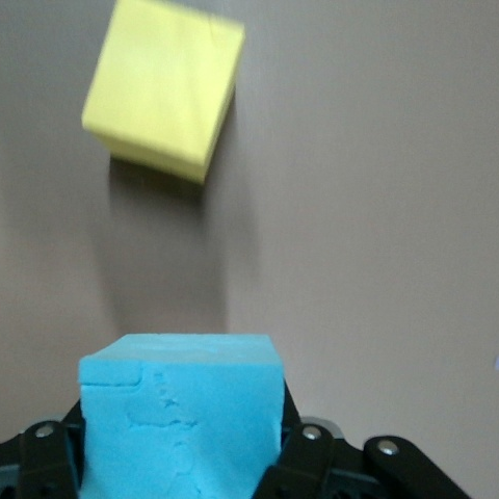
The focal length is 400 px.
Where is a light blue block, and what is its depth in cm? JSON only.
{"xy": [182, 410], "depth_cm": 11.4}
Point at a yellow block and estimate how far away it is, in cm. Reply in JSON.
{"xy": [161, 90], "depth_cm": 18.3}
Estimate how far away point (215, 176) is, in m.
0.244
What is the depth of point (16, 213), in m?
0.241
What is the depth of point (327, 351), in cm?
24.9
